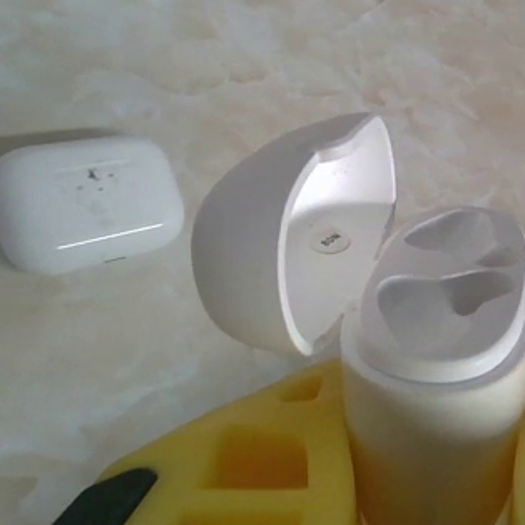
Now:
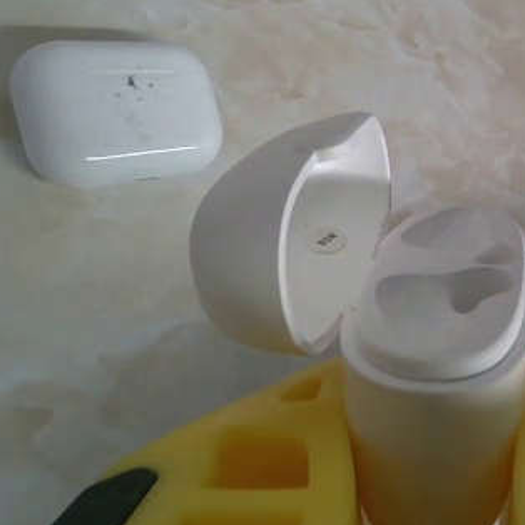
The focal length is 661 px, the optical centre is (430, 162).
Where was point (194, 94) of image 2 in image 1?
[154, 178]
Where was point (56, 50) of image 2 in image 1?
[23, 156]
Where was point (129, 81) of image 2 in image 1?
[90, 174]
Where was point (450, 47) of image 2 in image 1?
[419, 100]
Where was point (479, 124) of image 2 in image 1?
[454, 169]
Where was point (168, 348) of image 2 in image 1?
[145, 413]
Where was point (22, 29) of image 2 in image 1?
out of view
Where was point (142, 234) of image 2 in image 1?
[117, 310]
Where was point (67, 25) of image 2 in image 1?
[40, 131]
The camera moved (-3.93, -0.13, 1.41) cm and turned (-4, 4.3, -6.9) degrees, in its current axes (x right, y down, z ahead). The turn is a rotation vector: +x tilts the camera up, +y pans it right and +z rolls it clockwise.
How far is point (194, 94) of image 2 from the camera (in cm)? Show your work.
In image 1: (154, 178)
Lens distortion: small
Without the rotation = (154, 178) rotated by (4, -4.3, 6.9) degrees = (96, 94)
Disparity in x = 96 - 194 = -98 px
Pixels from centre = 96 - 430 = -334 px
Depth = (focal length * move right - pixels from centre * move ahead) / disparity = (661 * (-3.93) - (-334) * 1.41) / (-98) = (-2597.73 - (-470.94)) / (-98) = -2126.79 / (-98) = 21.7 cm
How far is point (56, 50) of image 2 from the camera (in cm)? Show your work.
In image 1: (23, 156)
Lens distortion: small
Without the rotation = (23, 156) rotated by (4, -4.3, 6.9) degrees = (-45, 53)
Disparity in x = -45 - 56 = -101 px
Pixels from centre = -45 - 430 = -475 px
Depth = (focal length * move right - pixels from centre * move ahead) / disparity = (661 * (-3.93) - (-475) * 1.41) / (-101) = (-2597.73 - (-669.75)) / (-101) = -1927.98 / (-101) = 19.1 cm
